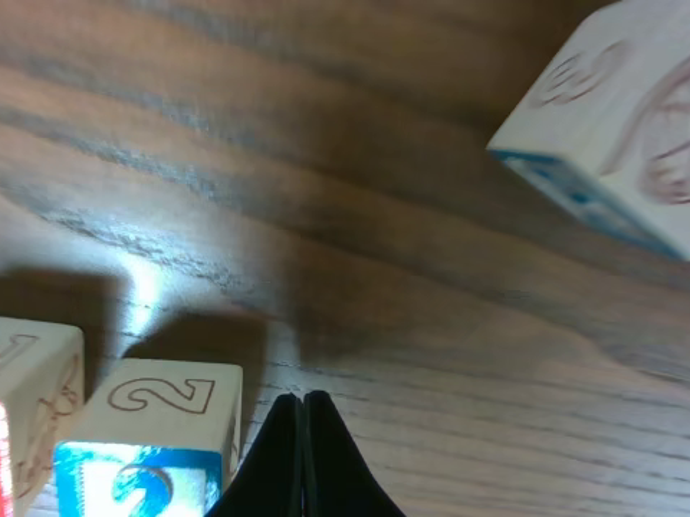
How far is pixel (581, 460) from me, looking through this camera? Measure in cm.
=> 12.3 centimeters
Measured from the camera, is pixel (646, 134) farther than pixel (488, 23)?
=> no
Distance from camera to pixel (486, 470) minus distance to pixel (419, 78): what is it? Measure in cm.
=> 2.7 centimeters
